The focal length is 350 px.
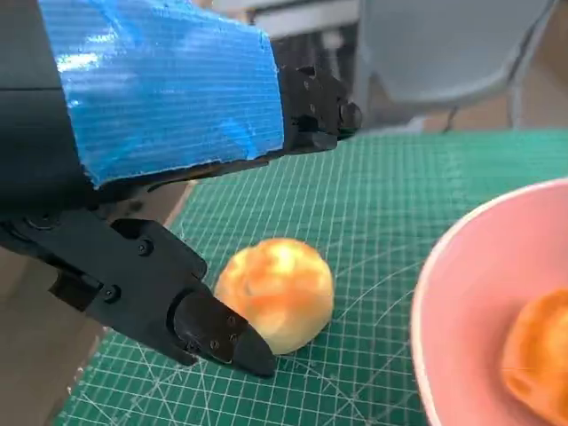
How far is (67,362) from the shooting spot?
0.25m

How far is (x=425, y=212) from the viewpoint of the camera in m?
0.29

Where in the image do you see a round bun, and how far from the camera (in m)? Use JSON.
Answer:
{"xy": [276, 287], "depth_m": 0.211}

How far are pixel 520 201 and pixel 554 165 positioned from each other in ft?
0.61

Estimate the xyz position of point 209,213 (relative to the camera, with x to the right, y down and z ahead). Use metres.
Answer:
(-0.071, -0.002, 0.337)

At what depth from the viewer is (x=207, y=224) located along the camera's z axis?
32.6cm

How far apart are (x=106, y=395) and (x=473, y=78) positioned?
0.91 meters

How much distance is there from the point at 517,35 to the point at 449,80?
14.8cm

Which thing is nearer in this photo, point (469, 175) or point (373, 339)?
point (373, 339)

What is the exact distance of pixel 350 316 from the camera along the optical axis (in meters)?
0.24

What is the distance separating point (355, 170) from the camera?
0.35m

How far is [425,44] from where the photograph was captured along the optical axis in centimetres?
75.4

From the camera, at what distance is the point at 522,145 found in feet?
1.08

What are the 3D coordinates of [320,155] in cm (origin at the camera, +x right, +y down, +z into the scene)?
(4.1, -6.5, 37.9)

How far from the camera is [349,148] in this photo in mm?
379

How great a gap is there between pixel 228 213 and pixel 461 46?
0.71 metres

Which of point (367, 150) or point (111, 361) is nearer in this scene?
point (111, 361)
